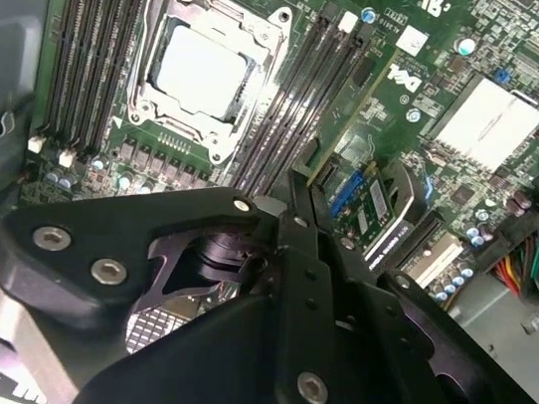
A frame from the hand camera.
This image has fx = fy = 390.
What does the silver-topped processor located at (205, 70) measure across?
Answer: about 4.3 cm
